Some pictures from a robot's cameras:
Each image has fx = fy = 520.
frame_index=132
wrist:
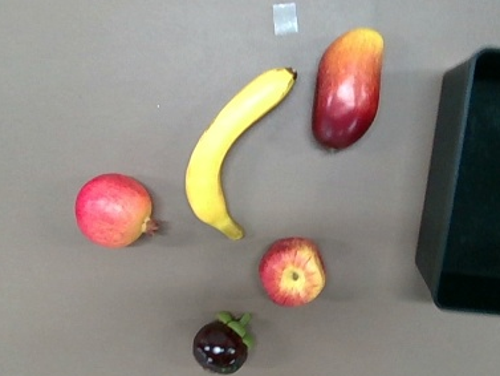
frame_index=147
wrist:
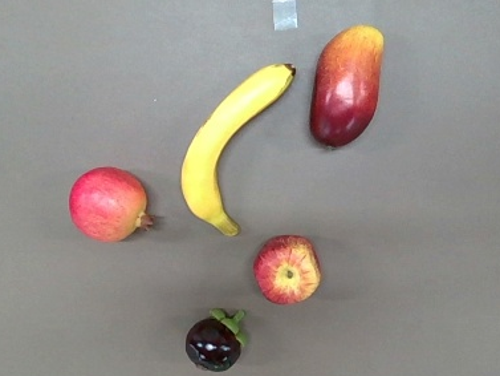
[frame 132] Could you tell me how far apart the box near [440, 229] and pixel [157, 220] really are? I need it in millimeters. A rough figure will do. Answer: Approximately 299 mm.
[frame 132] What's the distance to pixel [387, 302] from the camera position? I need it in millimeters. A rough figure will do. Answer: Approximately 584 mm.
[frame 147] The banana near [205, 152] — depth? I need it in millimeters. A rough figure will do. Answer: Approximately 521 mm.
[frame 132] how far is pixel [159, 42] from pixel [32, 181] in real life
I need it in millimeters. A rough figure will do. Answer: Approximately 210 mm.
